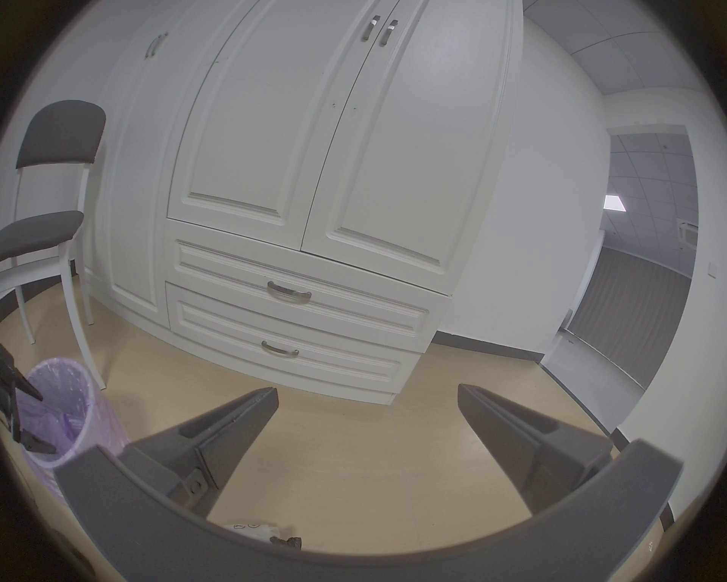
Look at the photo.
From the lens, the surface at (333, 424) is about 52.3 centimeters away.
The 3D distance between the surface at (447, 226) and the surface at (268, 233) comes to 41.8 centimeters.
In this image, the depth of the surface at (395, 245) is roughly 44.4 centimeters.
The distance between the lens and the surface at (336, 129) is 34.1 centimeters.
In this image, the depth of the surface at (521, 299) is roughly 116.4 centimeters.
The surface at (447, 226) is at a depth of 43.1 centimeters.
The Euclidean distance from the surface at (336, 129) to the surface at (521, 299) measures 149.6 centimeters.
